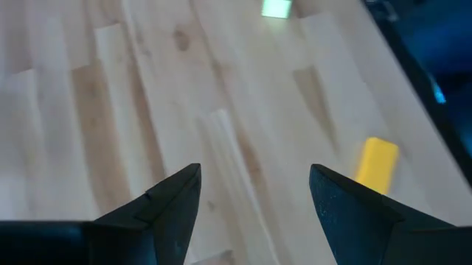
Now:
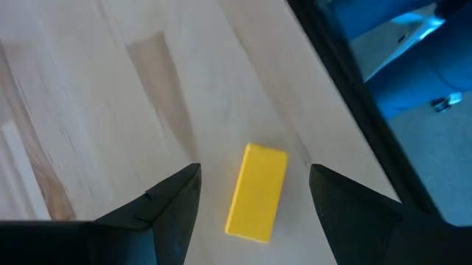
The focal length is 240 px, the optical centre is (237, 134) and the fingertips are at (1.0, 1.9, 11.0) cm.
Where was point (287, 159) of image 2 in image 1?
[395, 148]
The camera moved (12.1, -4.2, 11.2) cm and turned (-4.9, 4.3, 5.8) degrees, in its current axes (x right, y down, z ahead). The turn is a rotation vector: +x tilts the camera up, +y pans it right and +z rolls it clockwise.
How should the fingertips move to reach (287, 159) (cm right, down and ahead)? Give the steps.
Same point in image 1: (395, 148)
Lens distortion: small
With the camera's turn undone = (395, 148) rotated by (4.9, -4.3, -5.8) degrees = (370, 113)
Parallax in x = 370 − 287 = 83 px
Pixels from centre = 370 − 237 = 133 px
Depth = (focal length × move right − pixels from centre × move ahead) ÷ parallax = (240 × 12.1 − 133 × 11.2) ÷ 83 = (2904 − 1489.6) ÷ 83 = 1414.4 ÷ 83 = 17.0 cm
Right of the camera = (x − centre x) × depth ÷ focal length = (287 − 237) × 17.0 ÷ 240 = 3.5 cm
Down from the camera = (y − centre y) × depth ÷ focal length = (159 − 134) × 17.0 ÷ 240 = 1.8 cm
Offset = (right, down, depth) − fingertips = (3.5, 1.8, 17.0) − (1.0, 1.9, 11.0) = (2.5, -0.1, 6.0) cm
Would closing now pinch that exact spot? no
